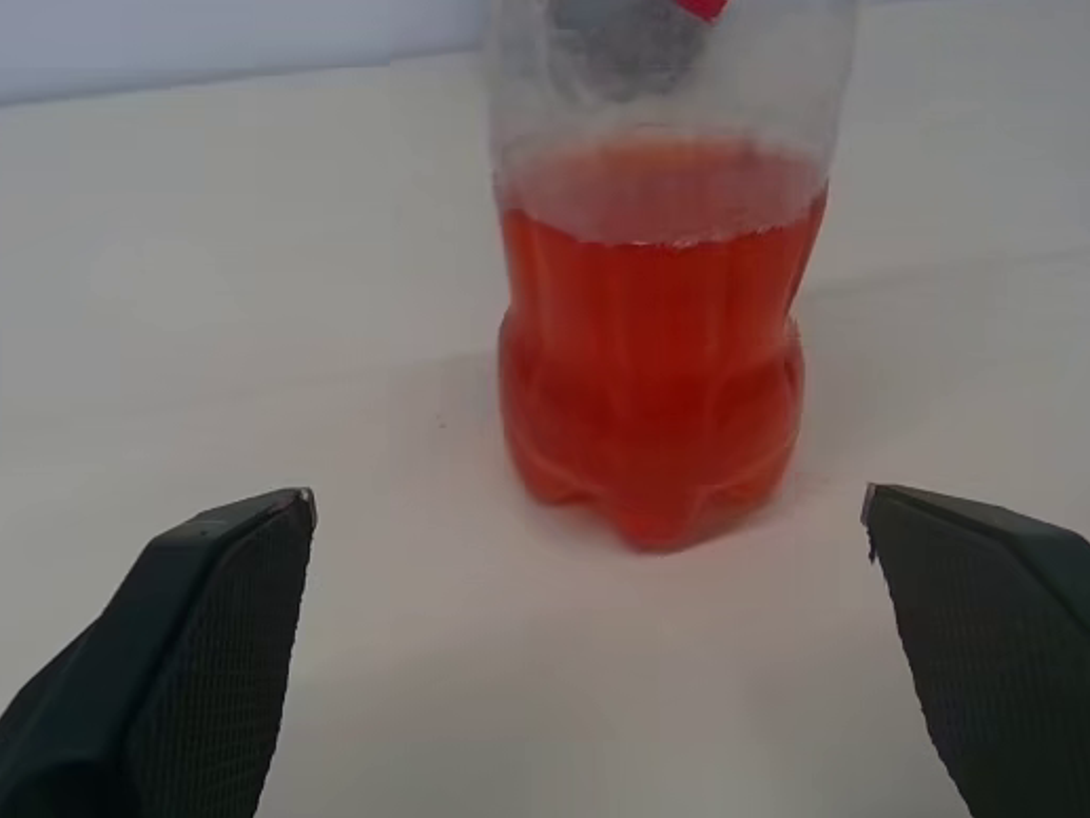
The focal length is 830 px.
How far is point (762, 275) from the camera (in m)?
0.146
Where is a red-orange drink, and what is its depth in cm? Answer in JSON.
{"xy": [658, 254], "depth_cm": 13.8}
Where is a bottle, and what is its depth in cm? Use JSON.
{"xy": [677, 412], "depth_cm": 15.8}
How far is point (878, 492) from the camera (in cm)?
10.6
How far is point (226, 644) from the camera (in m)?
0.074
